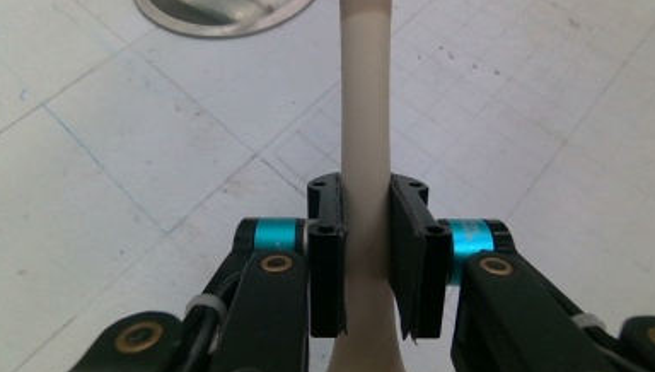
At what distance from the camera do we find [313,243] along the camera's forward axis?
0.08 metres

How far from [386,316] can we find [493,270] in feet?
0.12

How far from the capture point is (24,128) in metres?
0.22

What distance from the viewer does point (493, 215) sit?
0.620 ft

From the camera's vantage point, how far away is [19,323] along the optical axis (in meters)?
0.17

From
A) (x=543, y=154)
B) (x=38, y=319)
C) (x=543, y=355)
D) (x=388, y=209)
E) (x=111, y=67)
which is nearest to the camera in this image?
(x=543, y=355)

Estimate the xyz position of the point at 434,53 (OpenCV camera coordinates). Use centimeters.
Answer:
(6.9, -8.5, 23.8)

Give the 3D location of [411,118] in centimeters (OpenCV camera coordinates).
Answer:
(4.9, -3.9, 21.5)

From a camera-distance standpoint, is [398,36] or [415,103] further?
[398,36]

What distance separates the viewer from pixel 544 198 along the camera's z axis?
0.630ft

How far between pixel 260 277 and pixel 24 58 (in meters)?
0.28

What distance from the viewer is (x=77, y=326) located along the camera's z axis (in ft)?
0.55

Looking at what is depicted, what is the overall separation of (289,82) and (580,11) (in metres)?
0.21

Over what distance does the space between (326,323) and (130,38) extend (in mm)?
251

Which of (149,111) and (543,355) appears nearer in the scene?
(543,355)

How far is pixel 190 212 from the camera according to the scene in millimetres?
192

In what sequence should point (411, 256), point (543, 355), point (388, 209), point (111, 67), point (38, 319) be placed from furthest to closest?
point (111, 67), point (38, 319), point (388, 209), point (411, 256), point (543, 355)

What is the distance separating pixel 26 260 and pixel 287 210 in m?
0.13

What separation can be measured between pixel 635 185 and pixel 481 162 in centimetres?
8.0

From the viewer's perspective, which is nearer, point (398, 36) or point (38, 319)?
point (38, 319)

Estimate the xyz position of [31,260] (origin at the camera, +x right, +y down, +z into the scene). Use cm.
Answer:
(-14.7, 3.7, 18.2)

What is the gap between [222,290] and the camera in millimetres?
69

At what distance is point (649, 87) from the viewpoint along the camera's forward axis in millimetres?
223
